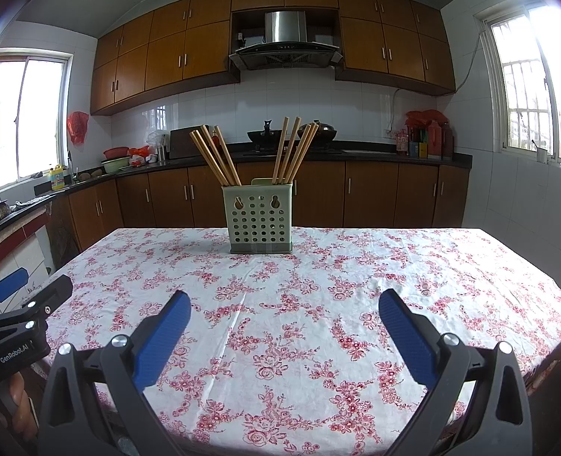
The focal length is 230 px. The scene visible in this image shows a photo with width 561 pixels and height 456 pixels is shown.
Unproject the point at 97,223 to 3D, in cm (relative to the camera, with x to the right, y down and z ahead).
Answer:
(-144.9, -4.0, 137.3)

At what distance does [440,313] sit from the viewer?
0.254 meters

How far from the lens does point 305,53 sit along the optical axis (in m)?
1.367

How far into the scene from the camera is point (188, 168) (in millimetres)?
1528

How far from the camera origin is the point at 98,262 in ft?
1.327

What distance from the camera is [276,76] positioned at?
5.775ft

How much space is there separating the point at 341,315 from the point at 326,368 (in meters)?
0.089

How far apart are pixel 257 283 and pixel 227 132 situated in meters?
1.928

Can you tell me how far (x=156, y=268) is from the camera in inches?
15.84

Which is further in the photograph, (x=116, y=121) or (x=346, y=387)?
(x=116, y=121)

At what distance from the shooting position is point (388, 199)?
5.063 ft

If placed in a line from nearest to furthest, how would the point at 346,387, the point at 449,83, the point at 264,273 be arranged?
the point at 346,387
the point at 264,273
the point at 449,83

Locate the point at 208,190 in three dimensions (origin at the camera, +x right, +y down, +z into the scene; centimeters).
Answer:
(-52.4, -27.0, 158.1)

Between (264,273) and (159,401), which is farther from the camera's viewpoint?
(264,273)

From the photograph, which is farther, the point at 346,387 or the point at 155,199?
the point at 155,199

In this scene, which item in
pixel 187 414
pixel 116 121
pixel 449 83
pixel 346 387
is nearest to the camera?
pixel 187 414

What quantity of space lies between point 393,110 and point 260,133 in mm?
1327

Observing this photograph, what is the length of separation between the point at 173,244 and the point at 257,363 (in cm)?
38.4

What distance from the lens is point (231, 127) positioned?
1.942 metres

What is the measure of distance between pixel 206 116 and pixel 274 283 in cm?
205.6

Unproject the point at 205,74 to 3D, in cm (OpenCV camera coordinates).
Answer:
(-60.4, -122.5, 144.6)

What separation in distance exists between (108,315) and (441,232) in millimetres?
788

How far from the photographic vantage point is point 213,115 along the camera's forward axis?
190.9cm
